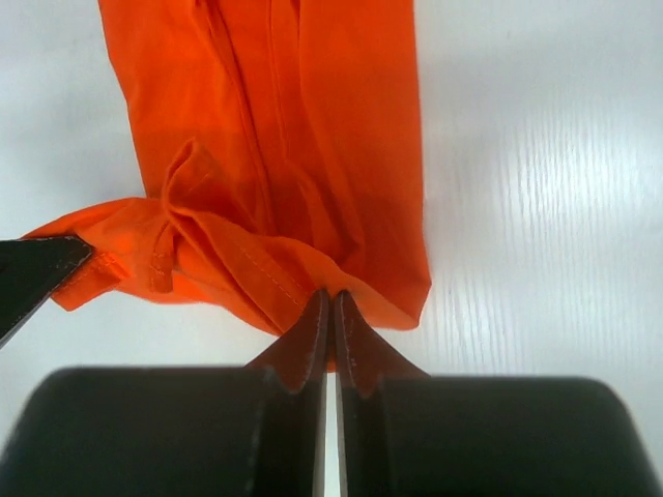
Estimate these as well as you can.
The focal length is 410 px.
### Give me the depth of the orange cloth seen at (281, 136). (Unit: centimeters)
approximately 25.6 cm

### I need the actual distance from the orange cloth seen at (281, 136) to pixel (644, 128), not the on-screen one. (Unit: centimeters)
approximately 20.1 cm

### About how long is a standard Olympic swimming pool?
50 metres

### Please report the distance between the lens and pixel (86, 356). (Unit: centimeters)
approximately 38.1 cm

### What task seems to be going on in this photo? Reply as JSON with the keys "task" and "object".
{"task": "folding or arranging", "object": "orange cloth"}

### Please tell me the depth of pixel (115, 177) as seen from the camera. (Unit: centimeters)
approximately 33.5 cm

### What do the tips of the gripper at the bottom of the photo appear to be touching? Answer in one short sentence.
The tips appear to be touching the edge of an orange cloth.

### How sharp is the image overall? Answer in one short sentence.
The image is rather soft and slightly blurry.

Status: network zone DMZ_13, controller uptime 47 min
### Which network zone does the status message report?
DMZ_13

